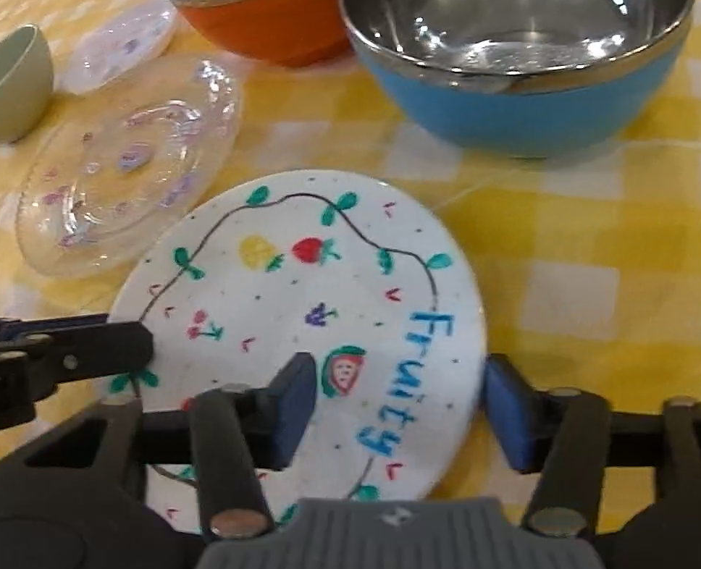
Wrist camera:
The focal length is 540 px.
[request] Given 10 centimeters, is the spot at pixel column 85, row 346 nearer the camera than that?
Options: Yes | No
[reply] No
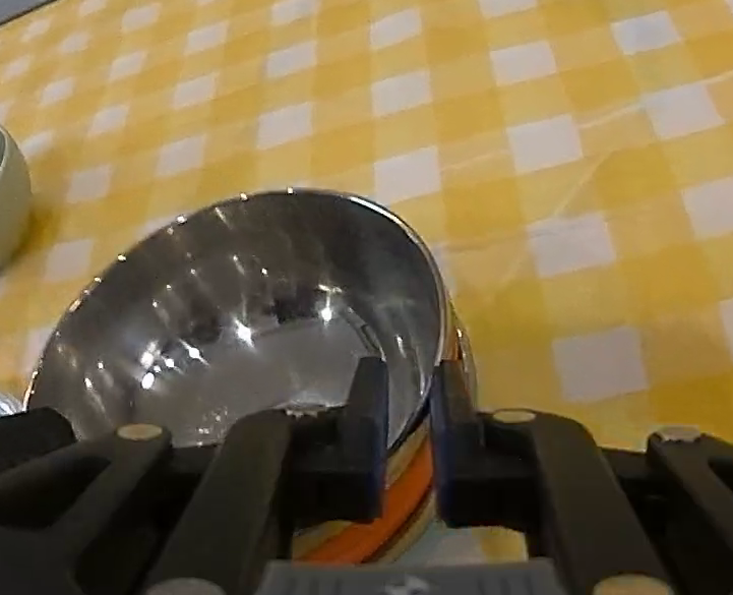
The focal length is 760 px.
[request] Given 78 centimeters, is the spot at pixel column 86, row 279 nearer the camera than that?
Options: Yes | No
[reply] Yes
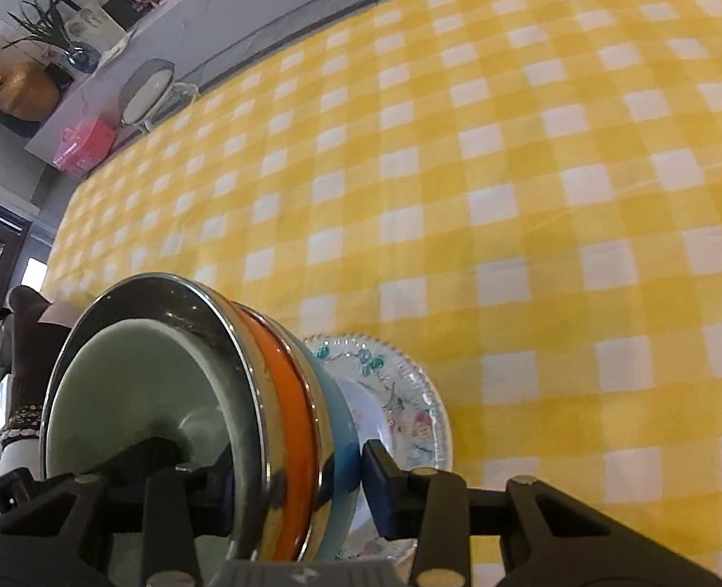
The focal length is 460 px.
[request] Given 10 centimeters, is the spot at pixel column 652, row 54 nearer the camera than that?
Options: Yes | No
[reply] No
